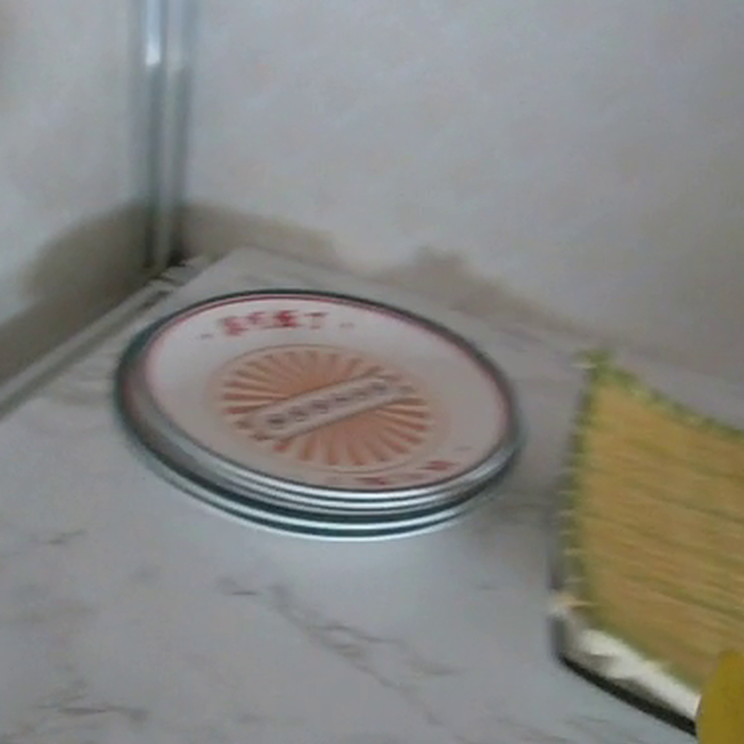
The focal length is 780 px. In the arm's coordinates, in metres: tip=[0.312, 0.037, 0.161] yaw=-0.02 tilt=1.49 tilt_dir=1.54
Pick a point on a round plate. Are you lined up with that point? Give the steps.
Round plate: pixel (319, 396)
Where the gripper would land if it went straight down: below the image
Error right in the image ≈ 0.019 m
Error up in the image ≈ 0.264 m
Image right, in the arm's axes = (cos(yaw), sin(yaw)) = (cos(-0.02), sin(-0.02)) = (1.000, -0.020)
Image up, in the arm's axes = (-sin(yaw), cos(yaw)) = (0.020, 1.000)
Move = error right × image right + error up × image up = 0.019 × (1.000, -0.020) + 0.264 × (0.020, 1.000) = (0.024, 0.264) m
New position = tip + move = (0.312, 0.037) + (0.024, 0.264) = (0.336, 0.301) m
Distance to move = √(0.024² + 0.264²) = 0.265 m
Lined up (within 0.02 m)? 0.265 ≥ 0.02, so no
